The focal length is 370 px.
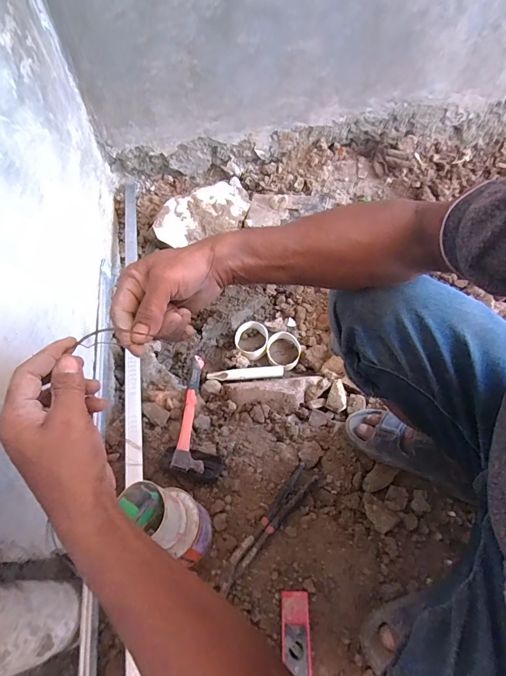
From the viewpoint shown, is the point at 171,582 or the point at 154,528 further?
the point at 154,528

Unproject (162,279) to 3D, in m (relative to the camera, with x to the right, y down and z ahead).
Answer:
(-0.076, -0.049, 0.311)

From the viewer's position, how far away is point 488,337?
408 millimetres

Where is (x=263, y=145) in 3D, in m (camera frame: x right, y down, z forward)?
(0.029, -0.554, 1.055)

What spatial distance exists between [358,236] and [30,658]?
57.1cm

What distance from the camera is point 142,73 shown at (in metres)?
0.864

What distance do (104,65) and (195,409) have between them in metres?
0.810

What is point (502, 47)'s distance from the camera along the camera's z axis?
959 mm

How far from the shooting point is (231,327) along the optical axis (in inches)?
36.74

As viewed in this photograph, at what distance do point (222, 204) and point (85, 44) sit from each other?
1.470 feet

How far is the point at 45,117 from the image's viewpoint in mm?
680

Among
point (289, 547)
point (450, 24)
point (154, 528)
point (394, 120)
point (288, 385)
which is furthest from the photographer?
point (394, 120)

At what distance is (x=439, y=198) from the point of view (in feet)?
3.546

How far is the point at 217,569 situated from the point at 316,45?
1.135 m

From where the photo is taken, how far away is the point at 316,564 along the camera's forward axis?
576 millimetres

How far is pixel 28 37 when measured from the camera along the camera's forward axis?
0.668m

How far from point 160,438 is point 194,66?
856 mm

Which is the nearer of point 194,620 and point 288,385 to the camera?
point 194,620

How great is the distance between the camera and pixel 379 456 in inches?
25.27

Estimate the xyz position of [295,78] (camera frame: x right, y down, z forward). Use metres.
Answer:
(0.108, -0.657, 0.928)

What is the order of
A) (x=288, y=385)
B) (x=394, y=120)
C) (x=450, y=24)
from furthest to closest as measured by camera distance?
(x=394, y=120)
(x=450, y=24)
(x=288, y=385)

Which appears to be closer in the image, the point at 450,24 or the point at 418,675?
the point at 418,675

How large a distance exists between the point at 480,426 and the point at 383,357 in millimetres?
126
